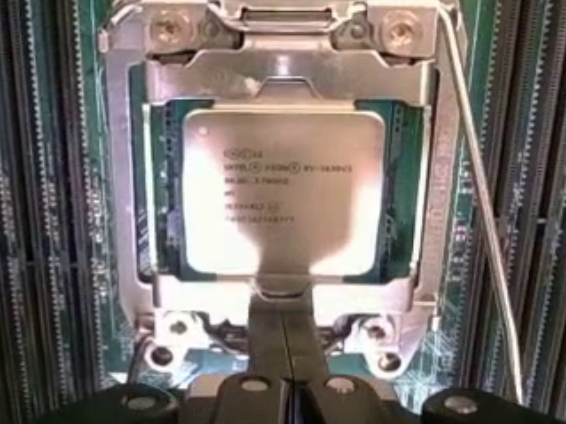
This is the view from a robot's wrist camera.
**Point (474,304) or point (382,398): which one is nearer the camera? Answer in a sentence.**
The nearer one is point (382,398).

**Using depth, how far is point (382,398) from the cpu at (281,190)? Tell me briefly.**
About 5.3 cm, straight-line.

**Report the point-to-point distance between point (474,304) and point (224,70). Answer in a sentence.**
It's about 8.1 cm.

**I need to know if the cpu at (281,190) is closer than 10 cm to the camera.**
No

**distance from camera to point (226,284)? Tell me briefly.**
Close to 16.1 cm.

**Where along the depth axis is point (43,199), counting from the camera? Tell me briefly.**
Estimated at 15.8 cm.

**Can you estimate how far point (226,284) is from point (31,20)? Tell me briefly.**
About 7.3 cm.

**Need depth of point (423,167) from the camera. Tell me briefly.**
15.5 cm or so.

